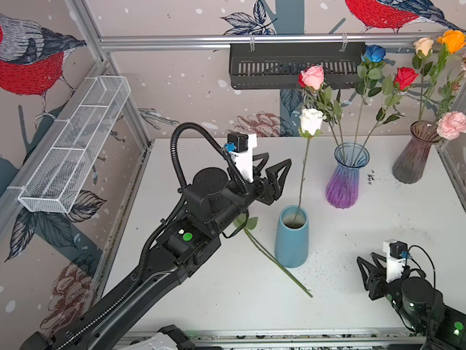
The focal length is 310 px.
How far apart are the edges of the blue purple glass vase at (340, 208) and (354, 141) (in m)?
0.241
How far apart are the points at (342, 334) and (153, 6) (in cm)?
106.1
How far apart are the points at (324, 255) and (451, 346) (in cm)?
40.1
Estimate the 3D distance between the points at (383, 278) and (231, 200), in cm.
42.3
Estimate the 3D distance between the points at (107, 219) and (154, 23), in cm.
64.0
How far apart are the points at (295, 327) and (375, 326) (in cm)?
20.6
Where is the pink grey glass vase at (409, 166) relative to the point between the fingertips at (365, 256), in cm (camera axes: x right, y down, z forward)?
22.6, -23.3, 26.6
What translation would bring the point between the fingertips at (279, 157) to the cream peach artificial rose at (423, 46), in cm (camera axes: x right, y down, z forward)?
42.0, -32.7, 23.4
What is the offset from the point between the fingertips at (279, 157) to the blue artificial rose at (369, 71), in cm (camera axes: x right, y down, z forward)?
24.9, -24.0, 18.5
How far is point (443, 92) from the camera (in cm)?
91.9
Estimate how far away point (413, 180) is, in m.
1.085
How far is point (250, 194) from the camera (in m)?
0.588
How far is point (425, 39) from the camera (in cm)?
90.1
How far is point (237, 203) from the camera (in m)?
0.570
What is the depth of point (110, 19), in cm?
93.2
